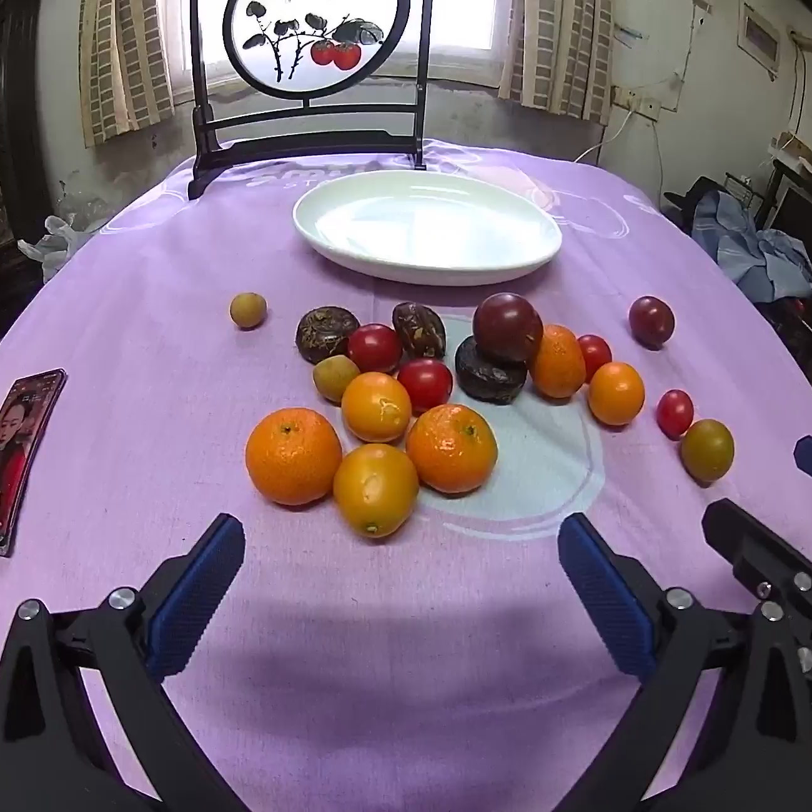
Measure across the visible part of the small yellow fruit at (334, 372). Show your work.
Real size ≈ 2.5 cm
Edges: (320, 394), (346, 356)
Size in pixels = √((346 − 320)² + (394 − 356)²) = 46 px
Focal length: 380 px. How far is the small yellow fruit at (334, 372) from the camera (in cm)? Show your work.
Distance = focal length × real size / size in pixels = 380 × 2.5 / 46 = 20.7 cm
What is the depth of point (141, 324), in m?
0.258
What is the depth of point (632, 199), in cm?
49.9
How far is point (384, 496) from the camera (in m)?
0.152
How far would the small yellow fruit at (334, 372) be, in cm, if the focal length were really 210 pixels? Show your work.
Distance = focal length × real size / size in pixels = 210 × 2.5 / 46 = 11.4 cm
